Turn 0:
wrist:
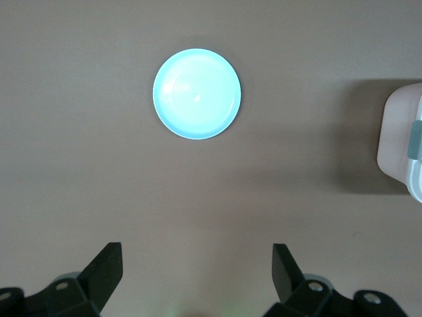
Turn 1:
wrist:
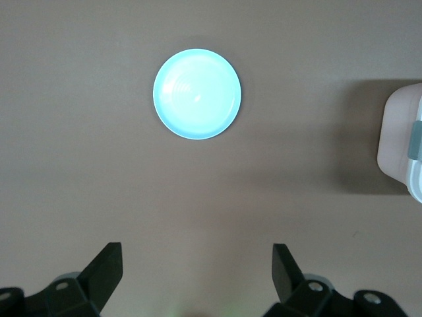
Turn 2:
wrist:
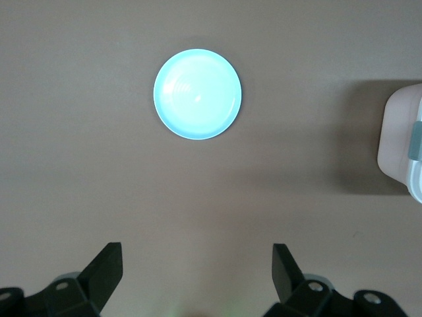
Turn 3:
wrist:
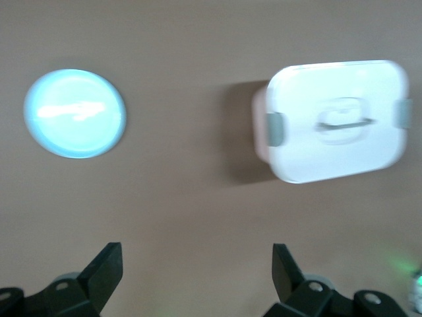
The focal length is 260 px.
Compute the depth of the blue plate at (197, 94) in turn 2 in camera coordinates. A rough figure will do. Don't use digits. five hundred forty-nine millimetres
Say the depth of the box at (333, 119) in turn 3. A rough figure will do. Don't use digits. five hundred thirty-one millimetres
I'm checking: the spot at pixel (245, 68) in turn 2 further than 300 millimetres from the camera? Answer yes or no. yes
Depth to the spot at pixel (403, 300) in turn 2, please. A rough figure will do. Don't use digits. six hundred fifty-three millimetres
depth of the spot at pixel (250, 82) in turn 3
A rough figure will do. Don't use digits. six hundred thirty-two millimetres
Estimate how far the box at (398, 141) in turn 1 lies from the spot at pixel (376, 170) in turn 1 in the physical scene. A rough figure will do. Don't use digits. one hundred twenty millimetres
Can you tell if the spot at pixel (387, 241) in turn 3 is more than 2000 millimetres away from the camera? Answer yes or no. no
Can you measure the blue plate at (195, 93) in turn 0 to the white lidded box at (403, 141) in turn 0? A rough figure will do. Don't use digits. four hundred nine millimetres
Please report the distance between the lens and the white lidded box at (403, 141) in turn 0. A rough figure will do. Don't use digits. four hundred sixty-two millimetres
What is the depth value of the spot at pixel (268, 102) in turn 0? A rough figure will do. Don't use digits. five hundred fifty-five millimetres
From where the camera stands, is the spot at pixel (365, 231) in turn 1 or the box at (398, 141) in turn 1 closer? the box at (398, 141) in turn 1
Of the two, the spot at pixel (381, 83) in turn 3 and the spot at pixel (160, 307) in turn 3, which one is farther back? the spot at pixel (160, 307) in turn 3
